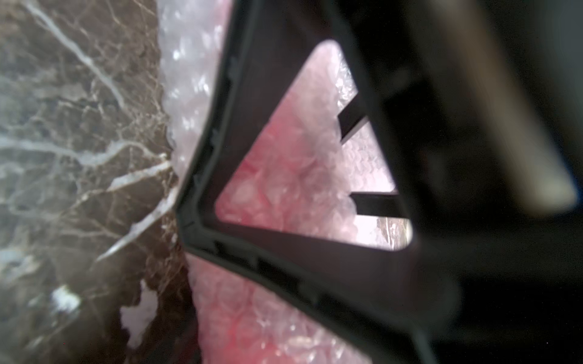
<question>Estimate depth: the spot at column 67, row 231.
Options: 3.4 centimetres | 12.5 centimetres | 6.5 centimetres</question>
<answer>6.5 centimetres</answer>
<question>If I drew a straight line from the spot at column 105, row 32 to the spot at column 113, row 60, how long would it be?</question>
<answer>0.9 centimetres.</answer>
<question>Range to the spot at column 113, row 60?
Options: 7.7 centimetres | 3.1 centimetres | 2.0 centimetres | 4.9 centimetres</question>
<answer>7.7 centimetres</answer>
